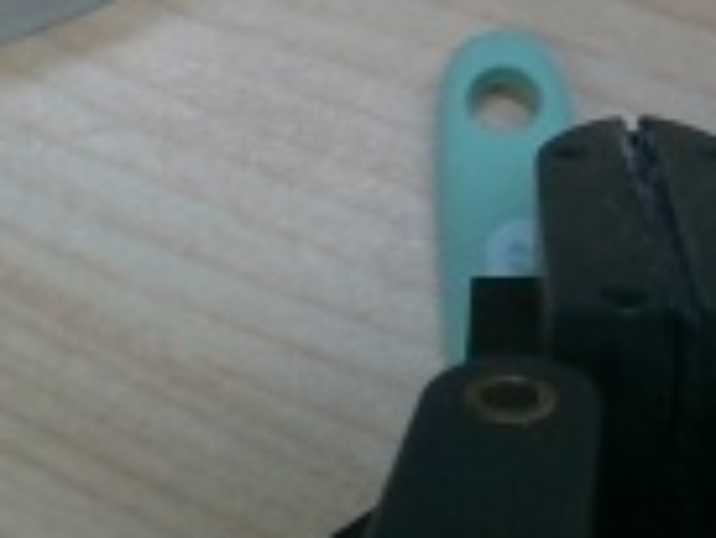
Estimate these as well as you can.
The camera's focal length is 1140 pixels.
Given the spatula at <488, 185> and the surface at <598, 310>, return the one closer to the camera.
the surface at <598, 310>
Please identify which of the surface at <96, 133> and the surface at <530, 373> is nearest the camera.
the surface at <530, 373>
Can you tell how far the surface at <405, 190> is from the camera?
roughly 12.9 centimeters
the camera and the surface at <295, 101> more than 8 centimeters apart?
yes
